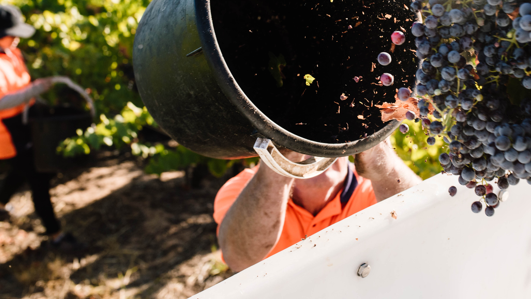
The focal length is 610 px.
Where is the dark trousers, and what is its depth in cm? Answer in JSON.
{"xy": [28, 175], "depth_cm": 316.8}
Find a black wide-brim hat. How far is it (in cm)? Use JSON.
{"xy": [2, 24], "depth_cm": 301.2}
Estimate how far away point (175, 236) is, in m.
3.242
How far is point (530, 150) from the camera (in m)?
1.113
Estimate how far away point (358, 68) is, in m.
1.567
